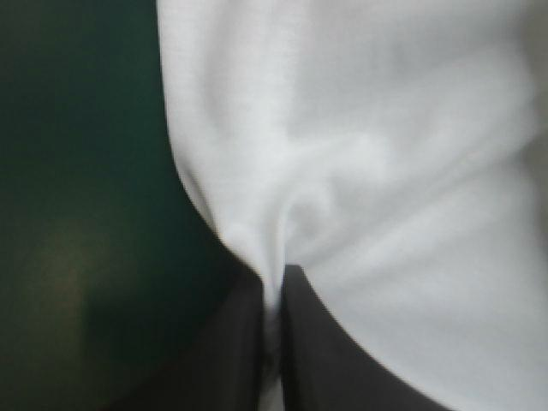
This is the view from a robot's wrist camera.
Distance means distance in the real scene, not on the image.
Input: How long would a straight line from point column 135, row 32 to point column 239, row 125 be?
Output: about 3.6 cm
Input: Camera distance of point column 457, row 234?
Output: about 11.4 cm
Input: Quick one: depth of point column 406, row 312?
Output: about 11.3 cm
